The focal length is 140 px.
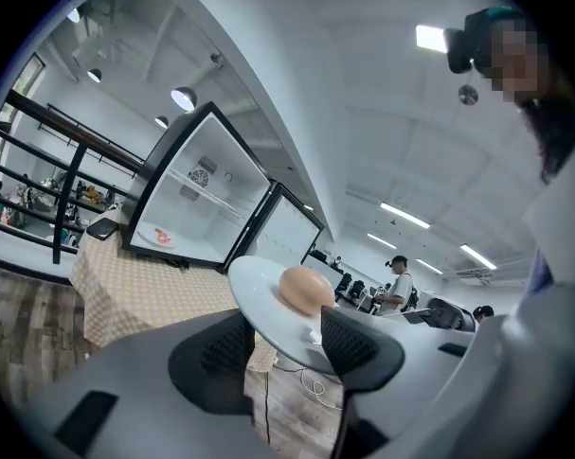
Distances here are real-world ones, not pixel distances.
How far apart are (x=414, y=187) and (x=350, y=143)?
1.825 metres

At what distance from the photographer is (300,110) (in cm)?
151.3

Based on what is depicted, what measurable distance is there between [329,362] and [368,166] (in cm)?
389.4

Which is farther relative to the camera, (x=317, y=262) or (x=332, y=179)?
(x=332, y=179)

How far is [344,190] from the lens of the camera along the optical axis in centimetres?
407.8

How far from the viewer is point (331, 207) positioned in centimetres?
382.7

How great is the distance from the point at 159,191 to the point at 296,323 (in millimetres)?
639

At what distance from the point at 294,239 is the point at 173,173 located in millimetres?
603

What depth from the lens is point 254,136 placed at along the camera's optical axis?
3562mm

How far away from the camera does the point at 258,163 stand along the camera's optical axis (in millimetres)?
523

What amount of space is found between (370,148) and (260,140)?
109.63 inches

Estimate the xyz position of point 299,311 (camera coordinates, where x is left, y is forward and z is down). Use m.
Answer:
(-0.010, 0.105, 0.067)

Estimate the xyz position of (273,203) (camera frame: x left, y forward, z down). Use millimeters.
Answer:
(61, 617, -112)

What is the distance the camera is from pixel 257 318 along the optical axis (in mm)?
74

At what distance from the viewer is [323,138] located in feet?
7.056

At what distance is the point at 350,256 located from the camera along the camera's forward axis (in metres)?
5.546

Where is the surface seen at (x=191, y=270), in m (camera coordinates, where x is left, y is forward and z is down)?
(0.361, 0.469, 0.151)

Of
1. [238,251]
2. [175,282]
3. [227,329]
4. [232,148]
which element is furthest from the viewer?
[238,251]

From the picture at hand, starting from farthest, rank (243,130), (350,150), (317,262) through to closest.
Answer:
(243,130), (350,150), (317,262)

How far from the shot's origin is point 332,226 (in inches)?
183.51

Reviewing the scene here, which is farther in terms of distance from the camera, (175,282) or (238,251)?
(238,251)

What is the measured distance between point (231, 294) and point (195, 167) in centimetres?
53.1

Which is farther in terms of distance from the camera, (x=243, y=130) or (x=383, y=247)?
(x=383, y=247)
